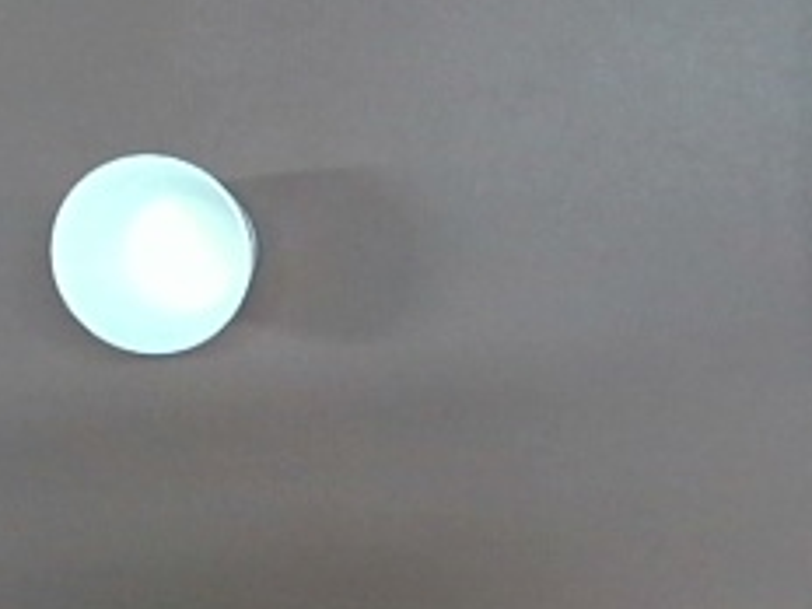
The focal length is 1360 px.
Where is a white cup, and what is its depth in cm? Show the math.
Location: (152, 250)
Endpoints: (79, 182), (223, 326)
Apparent span = √((223 - 79)² + (326 - 182)²) = 204 px
Real span ≈ 7.8 cm
Depth = focal length · real span / apparent span = 1360 · 7.8 / 204 = 52.0 cm
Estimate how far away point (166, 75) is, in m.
0.591
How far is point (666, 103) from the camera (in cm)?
58.3
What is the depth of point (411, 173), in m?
0.591
